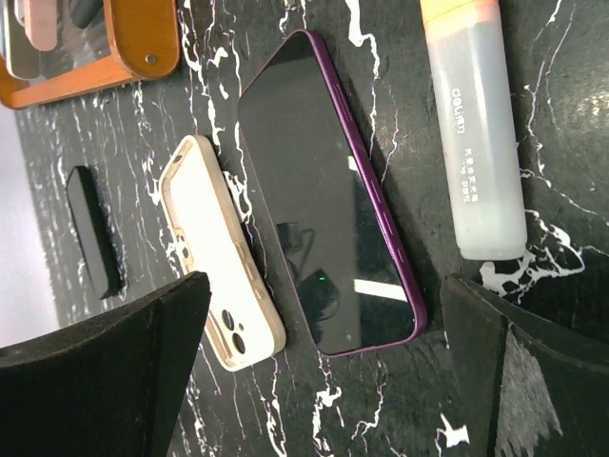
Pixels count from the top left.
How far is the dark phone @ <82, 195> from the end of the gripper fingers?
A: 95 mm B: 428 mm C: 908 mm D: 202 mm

B

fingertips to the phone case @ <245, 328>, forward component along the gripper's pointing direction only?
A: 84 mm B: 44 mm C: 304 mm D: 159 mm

B

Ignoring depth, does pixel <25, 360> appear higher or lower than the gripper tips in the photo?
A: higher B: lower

B

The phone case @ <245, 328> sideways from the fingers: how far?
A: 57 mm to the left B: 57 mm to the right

A

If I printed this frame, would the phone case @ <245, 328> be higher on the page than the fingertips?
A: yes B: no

B

